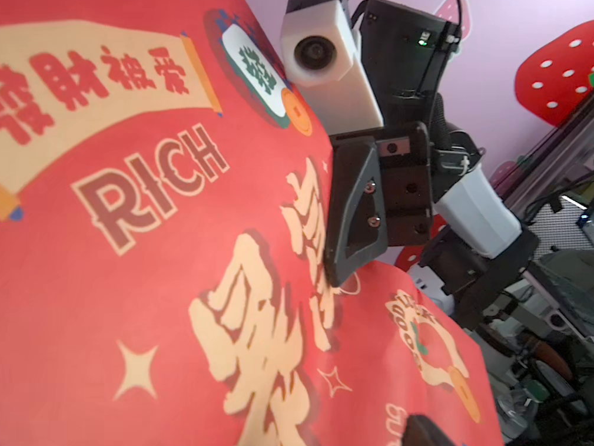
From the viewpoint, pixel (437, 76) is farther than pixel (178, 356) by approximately 218 mm.
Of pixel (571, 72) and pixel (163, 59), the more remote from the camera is pixel (571, 72).
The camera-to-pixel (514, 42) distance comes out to 640 mm.
